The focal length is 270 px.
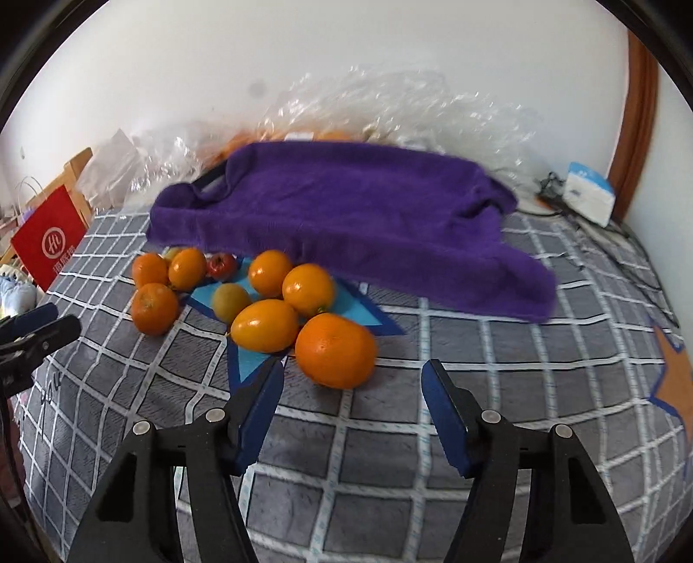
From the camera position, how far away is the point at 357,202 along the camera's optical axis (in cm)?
25.8

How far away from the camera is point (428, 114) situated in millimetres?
323

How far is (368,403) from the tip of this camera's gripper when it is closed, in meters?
0.023

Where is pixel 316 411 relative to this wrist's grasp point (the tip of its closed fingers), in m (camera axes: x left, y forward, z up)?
(0.020, 0.001, -0.025)

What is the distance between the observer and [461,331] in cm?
16.2

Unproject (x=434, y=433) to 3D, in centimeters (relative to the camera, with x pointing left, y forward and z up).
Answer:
(-4.3, 11.9, -7.1)

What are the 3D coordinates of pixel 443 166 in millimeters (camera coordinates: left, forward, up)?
(-112, 284, 156)

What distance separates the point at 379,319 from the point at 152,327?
159 mm

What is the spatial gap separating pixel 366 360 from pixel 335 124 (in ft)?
1.281

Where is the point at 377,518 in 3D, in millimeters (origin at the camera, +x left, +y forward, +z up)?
(-12, 91, -103)

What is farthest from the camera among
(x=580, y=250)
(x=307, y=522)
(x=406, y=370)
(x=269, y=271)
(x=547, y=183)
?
(x=547, y=183)

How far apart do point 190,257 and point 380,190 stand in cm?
20.3

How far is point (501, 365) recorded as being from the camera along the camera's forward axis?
0.143 meters

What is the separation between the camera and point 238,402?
0.076m

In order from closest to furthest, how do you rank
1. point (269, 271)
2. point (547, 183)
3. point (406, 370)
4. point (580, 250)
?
point (406, 370) < point (269, 271) < point (580, 250) < point (547, 183)

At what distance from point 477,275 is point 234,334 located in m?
0.154

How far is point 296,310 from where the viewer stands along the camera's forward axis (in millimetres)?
161

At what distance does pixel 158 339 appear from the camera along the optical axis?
156 mm

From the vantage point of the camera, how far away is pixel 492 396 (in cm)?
13.0

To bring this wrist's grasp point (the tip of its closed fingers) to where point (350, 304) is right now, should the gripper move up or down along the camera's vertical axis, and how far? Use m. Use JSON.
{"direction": "up", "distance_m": 0.030}

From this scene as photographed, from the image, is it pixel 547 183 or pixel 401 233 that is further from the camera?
pixel 547 183

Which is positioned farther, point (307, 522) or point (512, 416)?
point (512, 416)

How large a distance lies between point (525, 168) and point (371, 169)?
0.837 ft

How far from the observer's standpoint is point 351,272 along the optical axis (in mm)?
188

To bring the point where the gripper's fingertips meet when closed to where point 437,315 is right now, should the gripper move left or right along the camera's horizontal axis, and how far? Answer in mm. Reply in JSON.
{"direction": "right", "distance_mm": 56}
